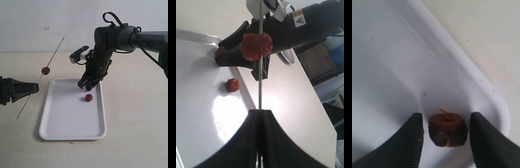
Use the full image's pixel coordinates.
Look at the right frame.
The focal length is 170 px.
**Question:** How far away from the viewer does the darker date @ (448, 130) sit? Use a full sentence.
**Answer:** Measured from the camera, the darker date @ (448, 130) is 10.9 centimetres away.

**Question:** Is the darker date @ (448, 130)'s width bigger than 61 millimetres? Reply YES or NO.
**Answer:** NO

